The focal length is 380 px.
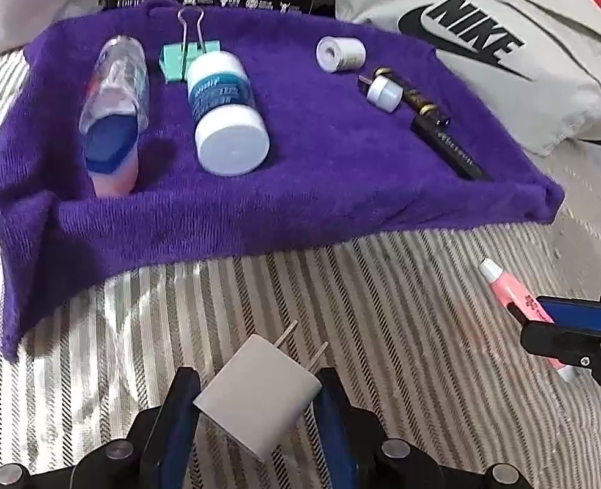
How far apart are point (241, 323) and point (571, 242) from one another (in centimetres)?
30.6

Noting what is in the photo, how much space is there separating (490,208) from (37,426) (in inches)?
10.27

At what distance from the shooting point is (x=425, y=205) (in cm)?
18.8

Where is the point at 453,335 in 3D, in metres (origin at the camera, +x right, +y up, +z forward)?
(0.081, -0.045, 0.182)

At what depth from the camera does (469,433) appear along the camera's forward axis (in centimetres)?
15.1

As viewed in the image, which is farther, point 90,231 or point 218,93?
point 218,93

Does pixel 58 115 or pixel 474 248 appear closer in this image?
pixel 58 115

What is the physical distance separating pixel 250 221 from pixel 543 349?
0.517ft

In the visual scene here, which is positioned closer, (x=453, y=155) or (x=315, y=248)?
(x=315, y=248)

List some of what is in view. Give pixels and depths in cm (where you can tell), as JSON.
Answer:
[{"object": "white pill bottle", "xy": [225, 114], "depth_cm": 17.1}, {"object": "purple towel", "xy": [292, 175]}, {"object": "grey Nike bag", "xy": [487, 35], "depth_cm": 29.6}, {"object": "green binder clip", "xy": [183, 53], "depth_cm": 22.6}, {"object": "clear bottle", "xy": [115, 103]}, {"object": "white plug adapter", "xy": [258, 399], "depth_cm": 9.8}]

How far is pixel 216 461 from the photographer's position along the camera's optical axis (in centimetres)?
11.8

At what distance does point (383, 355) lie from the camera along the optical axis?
16.4 centimetres

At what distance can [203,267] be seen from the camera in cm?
16.4

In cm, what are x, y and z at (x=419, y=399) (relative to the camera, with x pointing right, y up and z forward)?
(5.6, -6.9, 15.6)

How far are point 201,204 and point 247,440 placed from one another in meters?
0.09

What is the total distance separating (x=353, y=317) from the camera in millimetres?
171

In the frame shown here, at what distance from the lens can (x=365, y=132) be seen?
0.833 ft

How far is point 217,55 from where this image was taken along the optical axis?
7.91 inches
